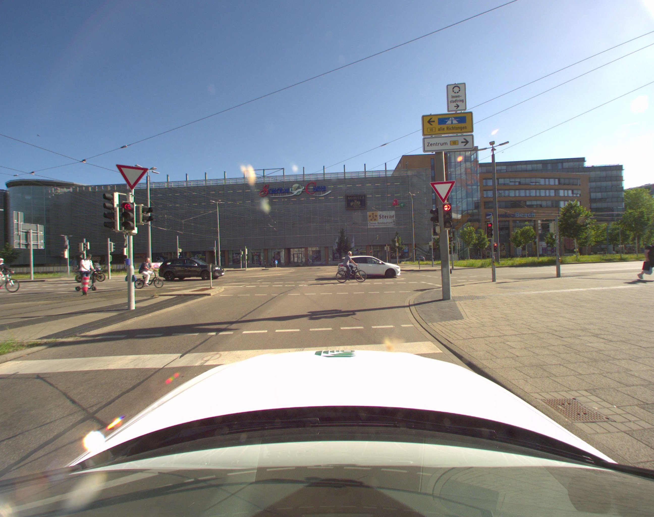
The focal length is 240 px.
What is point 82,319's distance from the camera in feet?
20.2

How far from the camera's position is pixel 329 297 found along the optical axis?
9.30 m

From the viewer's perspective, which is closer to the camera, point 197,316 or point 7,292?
point 197,316

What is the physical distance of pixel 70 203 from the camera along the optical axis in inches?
2628

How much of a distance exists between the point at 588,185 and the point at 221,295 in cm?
10127

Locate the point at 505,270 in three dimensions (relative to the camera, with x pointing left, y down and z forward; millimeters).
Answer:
(-14138, 1067, 19878)

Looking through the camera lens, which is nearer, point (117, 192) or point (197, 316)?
point (197, 316)

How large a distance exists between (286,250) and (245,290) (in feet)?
175

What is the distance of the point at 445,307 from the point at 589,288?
621 centimetres

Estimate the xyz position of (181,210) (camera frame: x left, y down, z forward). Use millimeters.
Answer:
(40081, -12209, 65226)

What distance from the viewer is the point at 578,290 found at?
839 centimetres

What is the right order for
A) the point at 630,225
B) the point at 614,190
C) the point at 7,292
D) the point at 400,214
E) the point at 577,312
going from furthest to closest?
the point at 614,190, the point at 400,214, the point at 630,225, the point at 7,292, the point at 577,312

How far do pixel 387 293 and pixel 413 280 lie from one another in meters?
5.25

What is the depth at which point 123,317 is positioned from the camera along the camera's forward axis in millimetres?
6443

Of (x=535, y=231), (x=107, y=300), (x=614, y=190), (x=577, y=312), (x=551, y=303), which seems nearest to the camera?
(x=577, y=312)

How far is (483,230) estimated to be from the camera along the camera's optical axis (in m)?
55.6

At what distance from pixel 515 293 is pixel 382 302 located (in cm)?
473

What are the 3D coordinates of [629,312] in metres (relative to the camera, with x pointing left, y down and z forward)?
(-6.44, 1.18, 5.29)

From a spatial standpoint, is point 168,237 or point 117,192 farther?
point 168,237

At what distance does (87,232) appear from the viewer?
6646 cm

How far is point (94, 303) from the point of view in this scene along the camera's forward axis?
8.79 m

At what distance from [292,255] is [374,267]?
169 ft

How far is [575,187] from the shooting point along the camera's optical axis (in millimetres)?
69343
